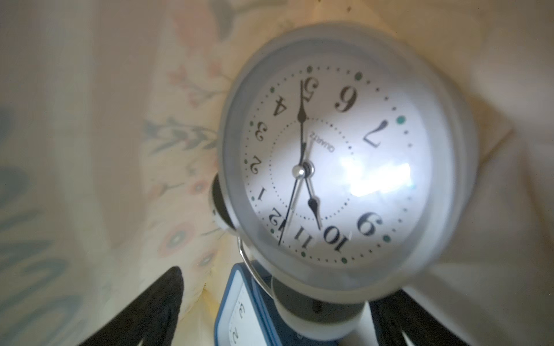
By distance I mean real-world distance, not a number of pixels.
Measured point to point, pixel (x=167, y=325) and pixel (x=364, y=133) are 11 centimetres apart.
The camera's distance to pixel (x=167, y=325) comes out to 8 centimetres.
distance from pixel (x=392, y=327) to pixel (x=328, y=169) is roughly 7 centimetres
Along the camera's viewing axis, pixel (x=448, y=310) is 10 centimetres out.
